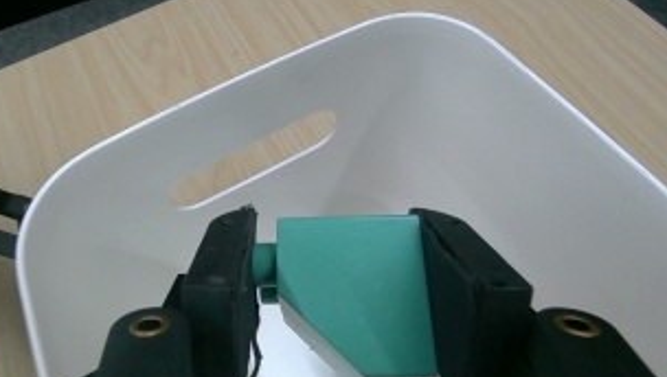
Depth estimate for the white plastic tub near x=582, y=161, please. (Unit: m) The depth is 0.171 meters.
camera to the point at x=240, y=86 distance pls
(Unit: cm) 17.4 centimeters.
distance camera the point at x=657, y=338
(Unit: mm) It's roughly 179 millimeters from the lens.
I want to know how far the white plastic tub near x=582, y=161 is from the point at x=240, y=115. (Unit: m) It's about 0.123 meters.
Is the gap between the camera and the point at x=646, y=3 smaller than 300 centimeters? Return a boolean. true
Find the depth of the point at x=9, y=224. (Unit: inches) The depth is 12.0 inches.
